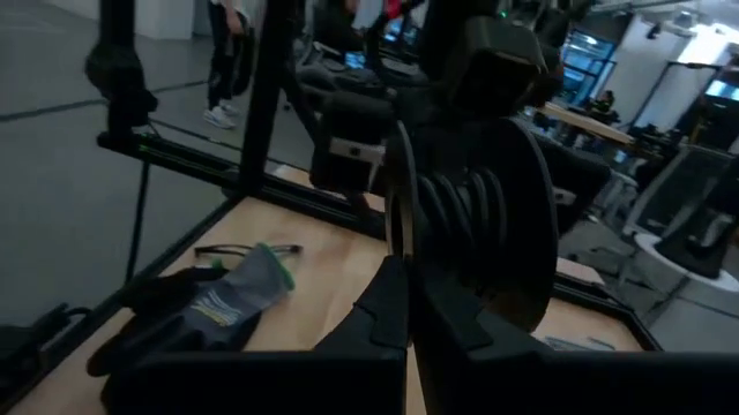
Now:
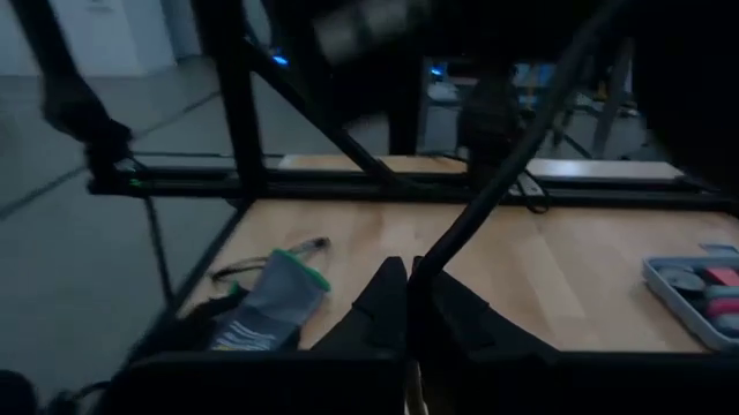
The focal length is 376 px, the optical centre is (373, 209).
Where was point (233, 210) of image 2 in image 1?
[225, 199]
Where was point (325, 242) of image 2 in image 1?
[298, 250]
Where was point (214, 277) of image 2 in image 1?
[197, 251]
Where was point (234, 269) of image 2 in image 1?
[217, 249]
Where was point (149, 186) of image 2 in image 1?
[155, 155]
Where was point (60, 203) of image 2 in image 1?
[31, 134]
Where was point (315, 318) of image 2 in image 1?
[276, 308]
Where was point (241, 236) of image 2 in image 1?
[228, 224]
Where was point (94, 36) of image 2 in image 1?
out of view
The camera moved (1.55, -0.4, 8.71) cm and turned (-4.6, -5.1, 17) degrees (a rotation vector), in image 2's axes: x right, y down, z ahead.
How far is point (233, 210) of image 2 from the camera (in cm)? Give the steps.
In image 1: (225, 199)
Lens distortion: small
With the camera's turn undone = (225, 199) rotated by (4.6, 5.1, -17) degrees = (261, 208)
Parallax in x = 261 - 233 = 28 px
Pixels from centre = 261 - 373 = -112 px
Depth = (focal length * move right - pixels from centre * move ahead) / parallax = (376 * 1.55 - (-112) * 8.71) / 28 = (582.8 - (-975.52)) / 28 = 1558.32 / 28 = 55.7 cm
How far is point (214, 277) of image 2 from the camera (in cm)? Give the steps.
In image 1: (197, 251)
Lens distortion: small
With the camera's turn undone = (197, 251) rotated by (4.6, 5.1, -17) degrees = (252, 263)
Parallax in x = 252 - 214 = 38 px
Pixels from centre = 252 - 373 = -121 px
Depth = (focal length * move right - pixels from centre * move ahead) / parallax = (376 * 1.55 - (-121) * 8.71) / 38 = (582.8 - (-1053.91)) / 38 = 1636.71 / 38 = 43.1 cm
